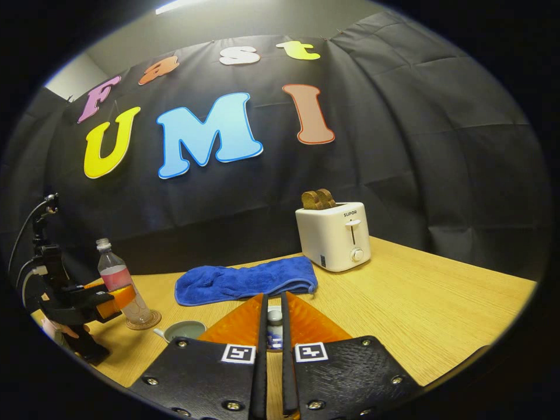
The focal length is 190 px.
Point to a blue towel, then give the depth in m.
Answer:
(245, 281), 0.408 m

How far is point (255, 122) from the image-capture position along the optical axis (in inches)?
25.06

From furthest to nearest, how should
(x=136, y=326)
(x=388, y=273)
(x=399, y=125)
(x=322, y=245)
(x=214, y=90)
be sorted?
(x=214, y=90) > (x=399, y=125) > (x=322, y=245) > (x=388, y=273) > (x=136, y=326)

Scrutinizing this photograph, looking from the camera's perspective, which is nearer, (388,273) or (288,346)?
(288,346)

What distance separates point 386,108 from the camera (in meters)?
0.558

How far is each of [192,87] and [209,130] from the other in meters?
0.332

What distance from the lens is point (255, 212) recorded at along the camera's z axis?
631 mm

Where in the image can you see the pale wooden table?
(423, 303)

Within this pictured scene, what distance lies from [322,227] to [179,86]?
921mm

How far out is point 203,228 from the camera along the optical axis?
0.600 meters

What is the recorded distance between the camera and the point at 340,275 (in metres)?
0.396

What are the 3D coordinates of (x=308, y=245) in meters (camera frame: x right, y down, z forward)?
(0.083, 0.115, 0.530)

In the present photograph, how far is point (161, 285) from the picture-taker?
46.1cm

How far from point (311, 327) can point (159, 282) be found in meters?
0.609

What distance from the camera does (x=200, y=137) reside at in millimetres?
598

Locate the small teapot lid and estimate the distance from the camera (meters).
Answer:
[275,319], 0.101 meters

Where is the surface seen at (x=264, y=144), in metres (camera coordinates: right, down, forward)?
(-0.054, -0.269, 0.638)

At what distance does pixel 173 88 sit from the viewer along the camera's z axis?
59.5cm

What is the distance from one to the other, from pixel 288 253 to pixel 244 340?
23.24 inches

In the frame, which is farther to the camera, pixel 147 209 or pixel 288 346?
pixel 147 209

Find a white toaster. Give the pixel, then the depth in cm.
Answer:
(334, 236), 39.7 cm
